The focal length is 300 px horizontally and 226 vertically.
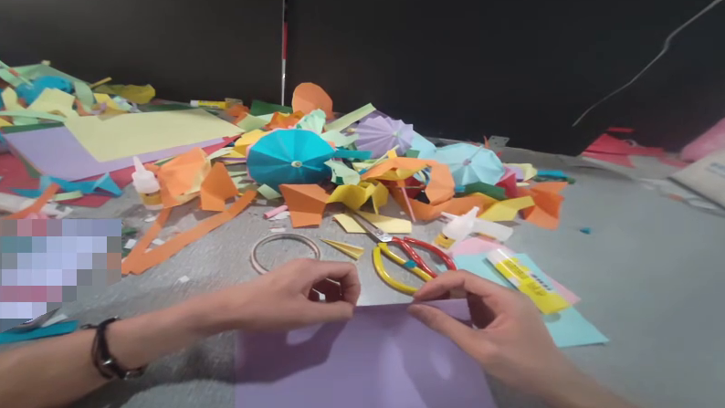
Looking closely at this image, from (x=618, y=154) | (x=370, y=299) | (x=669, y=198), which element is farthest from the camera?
(x=618, y=154)

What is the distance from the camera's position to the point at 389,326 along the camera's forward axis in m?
0.276

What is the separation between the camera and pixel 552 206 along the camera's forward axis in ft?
1.932

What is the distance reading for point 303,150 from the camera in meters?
0.439

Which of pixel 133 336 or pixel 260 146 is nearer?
pixel 133 336

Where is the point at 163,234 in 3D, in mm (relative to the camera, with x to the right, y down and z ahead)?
(-258, 52, 347)

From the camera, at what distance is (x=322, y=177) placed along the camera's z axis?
476 mm

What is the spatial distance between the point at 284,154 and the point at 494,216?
35.5 centimetres

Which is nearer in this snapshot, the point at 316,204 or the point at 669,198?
the point at 316,204

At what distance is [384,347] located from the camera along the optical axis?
0.268 metres

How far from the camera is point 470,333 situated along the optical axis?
0.234m

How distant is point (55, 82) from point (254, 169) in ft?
2.047

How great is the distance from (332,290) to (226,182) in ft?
0.840

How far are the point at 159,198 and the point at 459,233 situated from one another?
40.6 centimetres

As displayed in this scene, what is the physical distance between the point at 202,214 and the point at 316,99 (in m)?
0.484

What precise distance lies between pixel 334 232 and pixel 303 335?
190 millimetres

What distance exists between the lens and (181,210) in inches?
15.41

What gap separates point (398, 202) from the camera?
19.94 inches

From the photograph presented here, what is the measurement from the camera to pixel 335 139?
1.870ft

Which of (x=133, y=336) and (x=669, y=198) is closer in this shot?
(x=133, y=336)

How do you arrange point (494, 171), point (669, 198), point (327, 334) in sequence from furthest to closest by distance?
point (669, 198), point (494, 171), point (327, 334)

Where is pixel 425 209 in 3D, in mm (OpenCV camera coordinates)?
(95, 12, 484)

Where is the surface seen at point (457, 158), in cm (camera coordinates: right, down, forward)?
(16.6, -10.9, 57.1)
